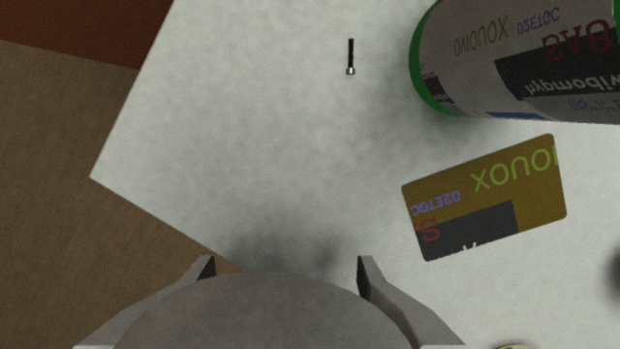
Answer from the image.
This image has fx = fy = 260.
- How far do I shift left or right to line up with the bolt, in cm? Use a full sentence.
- The arm's lateral step to align the jaws with the bolt is 3.1 centimetres to the right.
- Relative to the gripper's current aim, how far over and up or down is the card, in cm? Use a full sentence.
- Relative to where the gripper currently aims, the card lies 11.3 centimetres to the right and 1.5 centimetres up.
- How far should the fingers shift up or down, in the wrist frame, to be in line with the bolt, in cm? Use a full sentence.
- The up/down offset of the bolt from the tool axis, in the tool frame, is 9.0 centimetres up.
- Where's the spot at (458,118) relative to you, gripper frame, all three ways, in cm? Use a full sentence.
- Expressed in the hand's own frame, the displacement to the spot at (458,118) is 9.2 centimetres to the right, 6.0 centimetres up and 4.8 centimetres forward.
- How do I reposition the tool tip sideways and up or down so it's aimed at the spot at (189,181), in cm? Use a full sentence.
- To face the spot at (189,181) head-on, the hand should translate 6.1 centimetres to the left and 2.3 centimetres up.
